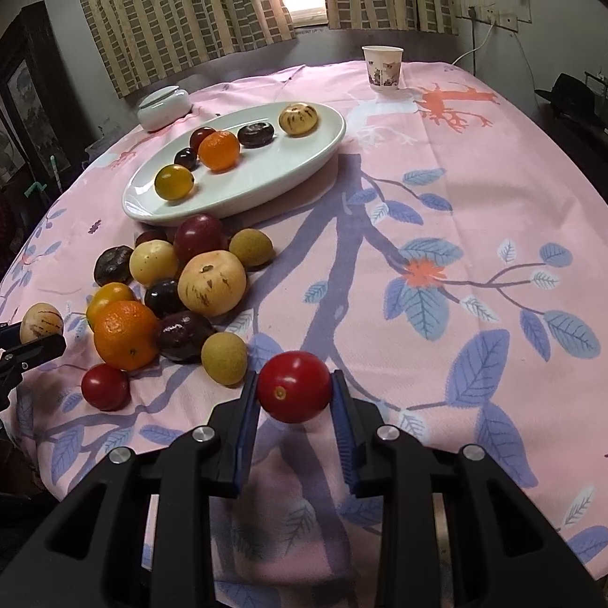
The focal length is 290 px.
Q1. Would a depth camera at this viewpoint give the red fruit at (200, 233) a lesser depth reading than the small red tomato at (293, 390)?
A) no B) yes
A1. A

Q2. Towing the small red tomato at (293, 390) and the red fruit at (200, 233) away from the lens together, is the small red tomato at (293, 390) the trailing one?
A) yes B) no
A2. A

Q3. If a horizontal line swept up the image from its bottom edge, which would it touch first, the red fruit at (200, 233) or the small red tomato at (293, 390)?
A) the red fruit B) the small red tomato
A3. B

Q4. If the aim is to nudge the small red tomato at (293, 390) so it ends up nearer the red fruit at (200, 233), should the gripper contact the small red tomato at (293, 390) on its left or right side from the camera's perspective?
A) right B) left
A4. A

